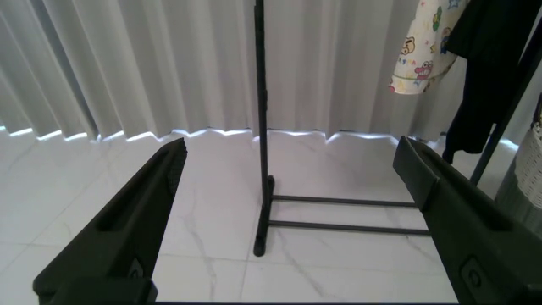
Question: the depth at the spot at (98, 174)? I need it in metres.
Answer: about 1.31 metres

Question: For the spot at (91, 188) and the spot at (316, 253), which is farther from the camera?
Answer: the spot at (91, 188)

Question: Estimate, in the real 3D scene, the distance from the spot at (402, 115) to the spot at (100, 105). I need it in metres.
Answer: about 1.65 metres

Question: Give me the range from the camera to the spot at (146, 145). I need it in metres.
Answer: about 1.51 metres

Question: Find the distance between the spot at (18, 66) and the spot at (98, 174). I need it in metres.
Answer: about 0.73 metres

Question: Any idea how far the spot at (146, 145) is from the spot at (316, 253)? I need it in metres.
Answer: about 1.08 metres

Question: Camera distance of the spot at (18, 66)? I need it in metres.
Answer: about 1.39 metres

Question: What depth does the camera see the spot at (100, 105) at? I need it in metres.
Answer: about 1.51 metres

